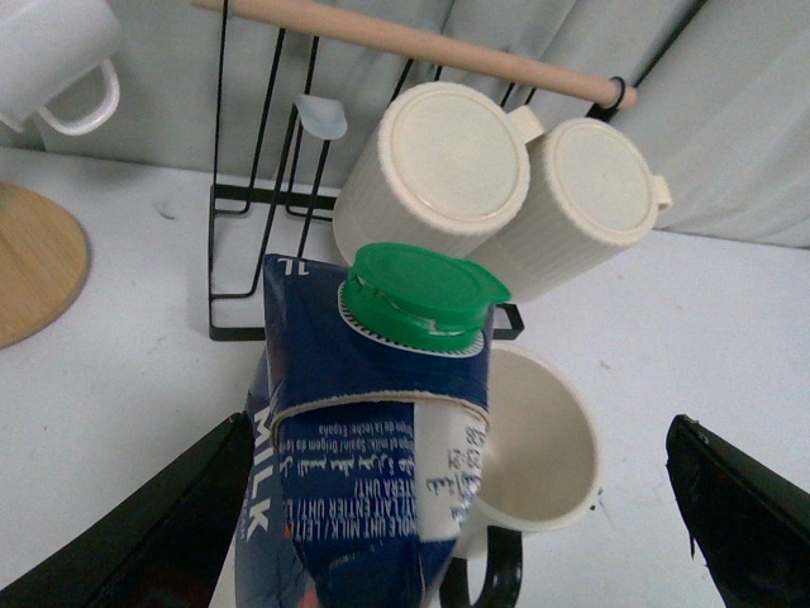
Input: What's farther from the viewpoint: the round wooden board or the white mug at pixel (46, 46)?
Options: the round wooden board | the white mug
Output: the round wooden board
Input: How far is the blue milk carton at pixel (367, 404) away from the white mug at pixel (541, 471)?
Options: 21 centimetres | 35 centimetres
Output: 21 centimetres
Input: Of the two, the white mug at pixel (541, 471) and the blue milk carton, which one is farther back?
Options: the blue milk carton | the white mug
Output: the white mug
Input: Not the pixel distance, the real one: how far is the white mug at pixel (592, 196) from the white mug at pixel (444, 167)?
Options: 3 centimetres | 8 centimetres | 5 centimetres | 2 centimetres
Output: 8 centimetres
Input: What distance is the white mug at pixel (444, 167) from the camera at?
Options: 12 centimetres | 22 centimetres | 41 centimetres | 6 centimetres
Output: 22 centimetres
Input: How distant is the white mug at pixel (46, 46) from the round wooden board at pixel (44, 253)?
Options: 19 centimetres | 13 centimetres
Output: 13 centimetres
